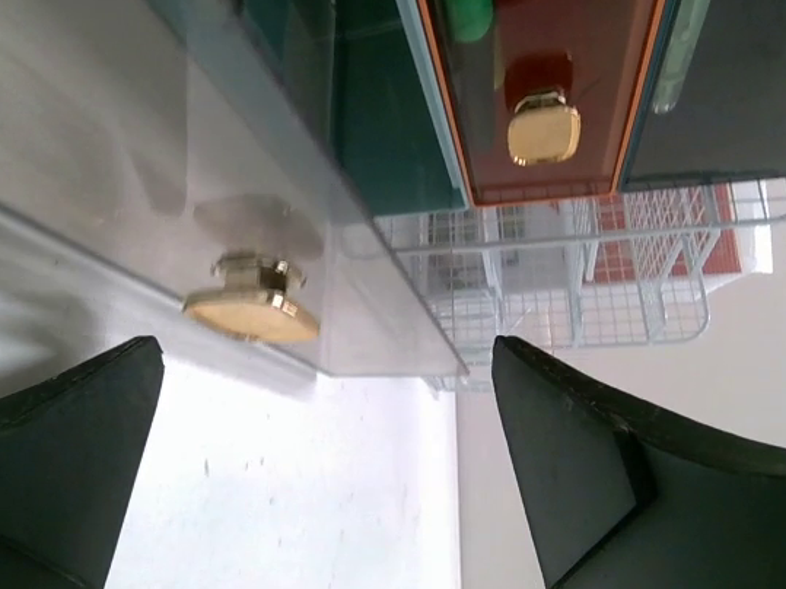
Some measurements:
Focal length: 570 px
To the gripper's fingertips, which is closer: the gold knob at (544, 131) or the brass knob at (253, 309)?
The brass knob

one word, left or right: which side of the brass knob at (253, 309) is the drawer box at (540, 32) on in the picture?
Right

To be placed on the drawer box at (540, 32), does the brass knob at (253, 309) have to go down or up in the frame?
Up

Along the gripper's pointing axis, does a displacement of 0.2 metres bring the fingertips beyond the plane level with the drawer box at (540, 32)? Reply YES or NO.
YES

